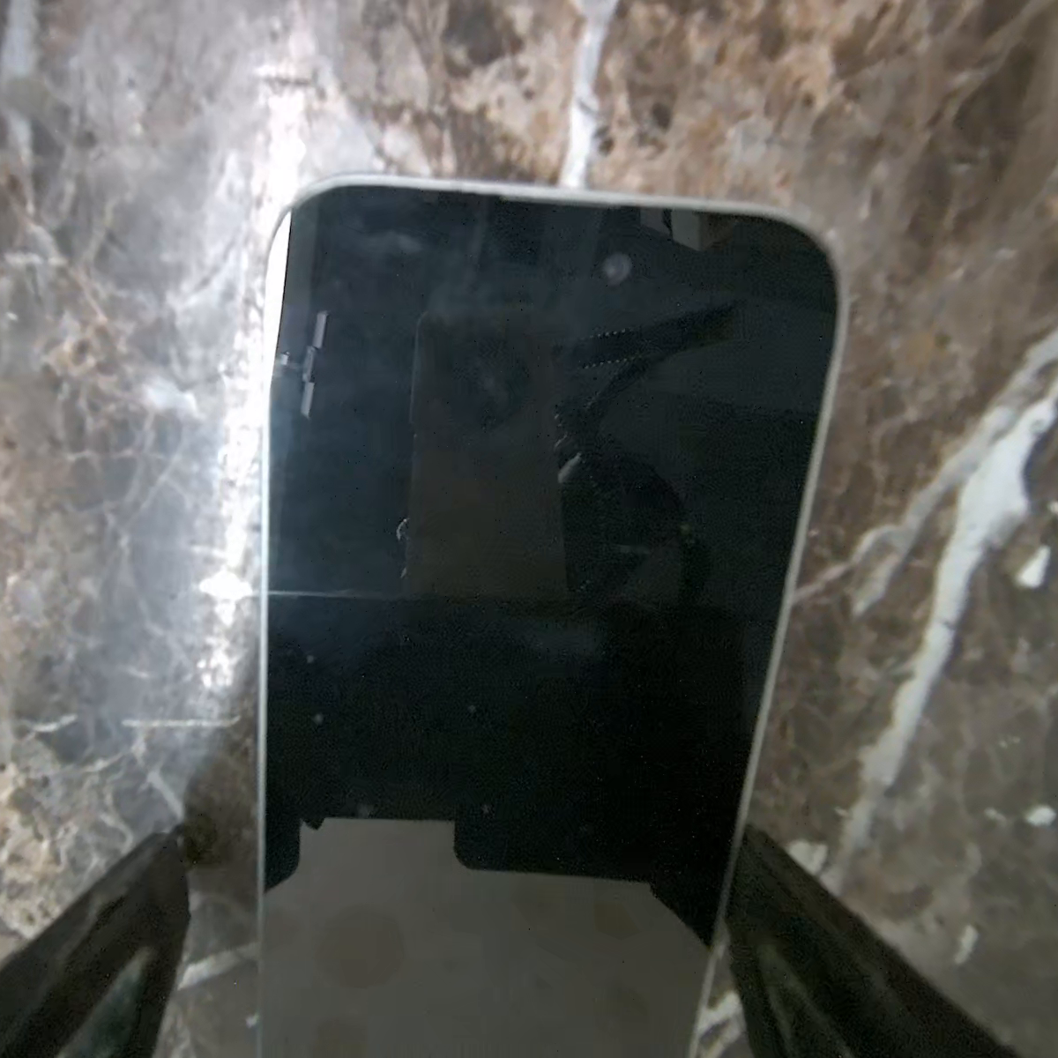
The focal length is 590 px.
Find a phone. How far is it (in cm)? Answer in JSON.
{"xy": [555, 372], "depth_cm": 7.8}
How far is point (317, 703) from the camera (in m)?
0.089
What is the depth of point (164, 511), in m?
0.088
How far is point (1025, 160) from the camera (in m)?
0.076
